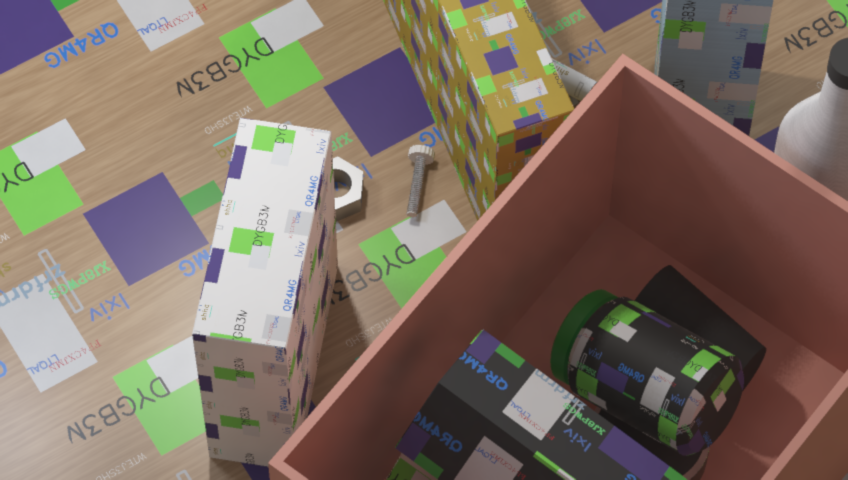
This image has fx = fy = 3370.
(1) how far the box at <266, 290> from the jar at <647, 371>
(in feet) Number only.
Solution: 0.9
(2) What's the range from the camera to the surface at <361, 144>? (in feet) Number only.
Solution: 8.2
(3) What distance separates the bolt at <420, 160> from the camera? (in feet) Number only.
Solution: 8.1
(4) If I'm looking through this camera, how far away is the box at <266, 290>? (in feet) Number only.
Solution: 7.3
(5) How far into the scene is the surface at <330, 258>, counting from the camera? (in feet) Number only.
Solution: 7.8
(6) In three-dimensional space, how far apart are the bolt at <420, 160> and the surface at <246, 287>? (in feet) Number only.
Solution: 1.0
